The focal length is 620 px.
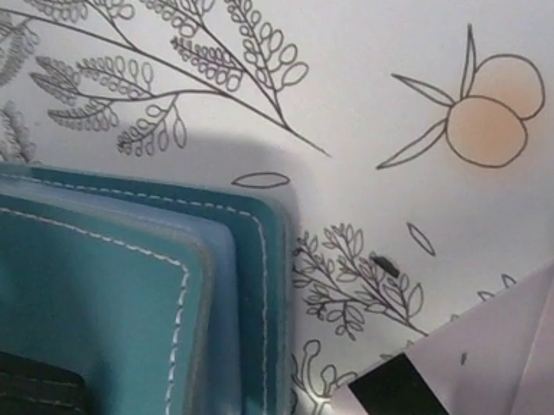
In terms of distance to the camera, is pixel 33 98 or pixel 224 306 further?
pixel 33 98

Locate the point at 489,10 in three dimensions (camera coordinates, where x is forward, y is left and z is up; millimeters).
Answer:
(77, -27, 25)

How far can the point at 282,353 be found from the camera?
102 millimetres

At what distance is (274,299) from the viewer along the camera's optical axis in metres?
0.100

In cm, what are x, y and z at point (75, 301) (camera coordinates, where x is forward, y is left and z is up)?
(10.6, 3.3, -1.6)

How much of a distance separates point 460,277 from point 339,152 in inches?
1.01

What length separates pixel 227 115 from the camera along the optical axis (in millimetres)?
102

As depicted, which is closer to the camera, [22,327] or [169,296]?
[169,296]

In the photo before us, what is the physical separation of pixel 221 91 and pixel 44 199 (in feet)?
0.117

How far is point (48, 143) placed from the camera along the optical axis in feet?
0.415

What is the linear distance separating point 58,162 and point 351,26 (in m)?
0.068

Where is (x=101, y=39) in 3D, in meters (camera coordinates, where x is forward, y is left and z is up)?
(0.113, 0.030, 0.029)

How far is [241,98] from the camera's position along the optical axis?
10.0 centimetres

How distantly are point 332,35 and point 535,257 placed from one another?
42mm

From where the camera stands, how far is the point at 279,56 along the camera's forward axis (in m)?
0.095

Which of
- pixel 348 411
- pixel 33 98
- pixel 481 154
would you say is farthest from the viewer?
pixel 33 98

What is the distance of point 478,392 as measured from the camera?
0.290 ft

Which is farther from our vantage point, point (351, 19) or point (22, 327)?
point (22, 327)

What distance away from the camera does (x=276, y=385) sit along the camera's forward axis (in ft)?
0.334

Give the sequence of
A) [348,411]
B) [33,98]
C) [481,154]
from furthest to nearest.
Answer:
[33,98] → [348,411] → [481,154]

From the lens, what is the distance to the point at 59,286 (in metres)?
0.108

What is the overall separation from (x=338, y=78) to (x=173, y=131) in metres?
0.033

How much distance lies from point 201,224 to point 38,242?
1.23 inches
